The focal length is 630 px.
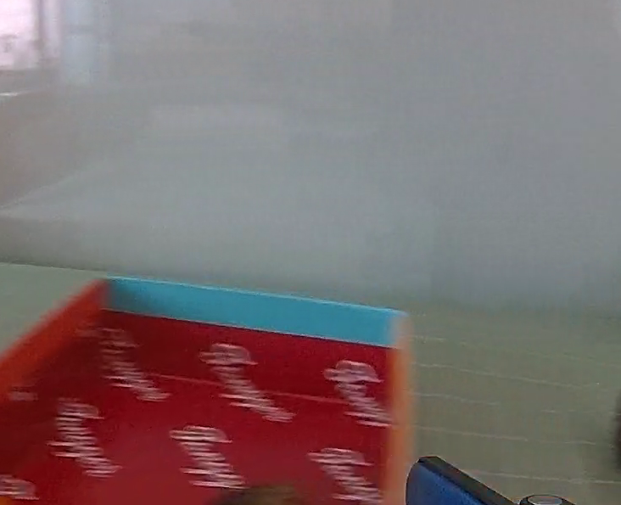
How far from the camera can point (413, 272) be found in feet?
1.757

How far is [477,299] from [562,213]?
10.5 cm

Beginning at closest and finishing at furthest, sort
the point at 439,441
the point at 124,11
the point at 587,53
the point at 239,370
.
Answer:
the point at 439,441 < the point at 239,370 < the point at 587,53 < the point at 124,11

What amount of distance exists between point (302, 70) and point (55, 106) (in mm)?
229

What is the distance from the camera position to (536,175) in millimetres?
499

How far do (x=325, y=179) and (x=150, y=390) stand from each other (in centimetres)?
24.9

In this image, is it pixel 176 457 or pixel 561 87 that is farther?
pixel 561 87

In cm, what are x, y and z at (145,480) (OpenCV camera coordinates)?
(-7.4, 10.5, 27.3)

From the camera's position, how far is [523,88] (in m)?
0.481

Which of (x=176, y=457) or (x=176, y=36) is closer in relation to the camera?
(x=176, y=457)

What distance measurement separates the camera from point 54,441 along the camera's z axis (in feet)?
0.956

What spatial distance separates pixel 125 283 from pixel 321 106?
239 millimetres

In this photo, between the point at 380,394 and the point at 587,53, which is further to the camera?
the point at 587,53

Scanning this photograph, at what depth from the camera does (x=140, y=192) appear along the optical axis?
55.2 centimetres

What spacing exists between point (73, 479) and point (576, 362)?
0.341 metres

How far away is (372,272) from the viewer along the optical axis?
21.30 inches

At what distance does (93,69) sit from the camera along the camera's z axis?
1.723ft

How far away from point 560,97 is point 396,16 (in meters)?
0.146

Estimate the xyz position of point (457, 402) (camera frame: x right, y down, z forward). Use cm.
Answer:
(8.9, 8.7, 36.4)

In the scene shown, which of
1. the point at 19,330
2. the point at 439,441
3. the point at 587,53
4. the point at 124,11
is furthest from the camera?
the point at 124,11

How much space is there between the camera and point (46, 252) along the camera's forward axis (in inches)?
22.91

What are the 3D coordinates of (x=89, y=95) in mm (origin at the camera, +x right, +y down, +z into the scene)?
(-193, -144, 533)

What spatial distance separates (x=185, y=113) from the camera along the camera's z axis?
0.527m
